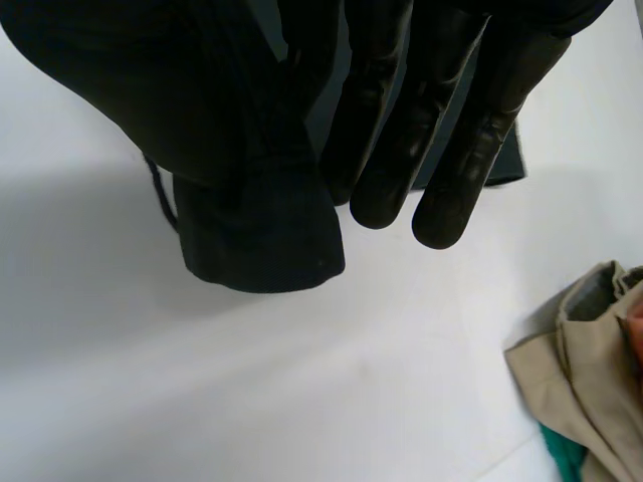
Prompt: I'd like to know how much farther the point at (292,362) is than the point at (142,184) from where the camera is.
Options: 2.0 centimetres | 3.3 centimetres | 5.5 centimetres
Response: 3.3 centimetres

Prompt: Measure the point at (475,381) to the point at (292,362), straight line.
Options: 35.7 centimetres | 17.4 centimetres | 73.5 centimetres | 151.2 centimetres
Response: 17.4 centimetres

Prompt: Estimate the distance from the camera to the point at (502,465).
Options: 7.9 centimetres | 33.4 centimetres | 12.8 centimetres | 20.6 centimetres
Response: 33.4 centimetres

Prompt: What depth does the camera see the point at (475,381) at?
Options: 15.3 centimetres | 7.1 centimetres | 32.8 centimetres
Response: 32.8 centimetres

